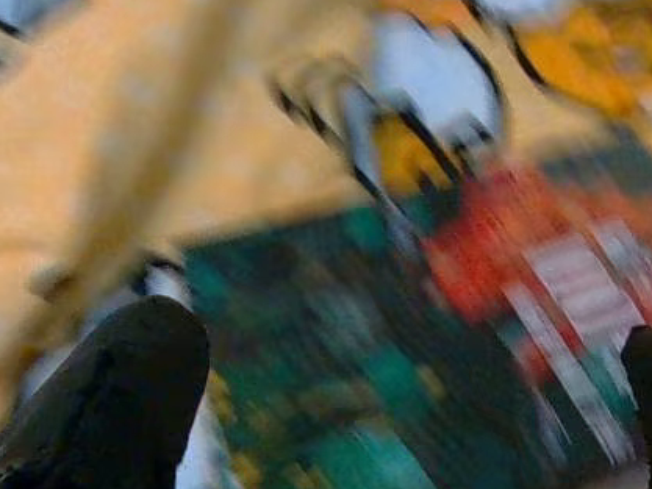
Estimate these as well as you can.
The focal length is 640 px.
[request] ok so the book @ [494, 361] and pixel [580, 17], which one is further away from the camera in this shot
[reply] Pixel [580, 17].
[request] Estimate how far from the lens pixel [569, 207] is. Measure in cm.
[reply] 25 centimetres.
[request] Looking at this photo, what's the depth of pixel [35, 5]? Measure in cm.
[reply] 36 centimetres.
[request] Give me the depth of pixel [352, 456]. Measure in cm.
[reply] 18 centimetres.
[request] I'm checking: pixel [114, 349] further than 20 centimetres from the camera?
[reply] Nope.
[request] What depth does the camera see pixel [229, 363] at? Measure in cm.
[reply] 21 centimetres.
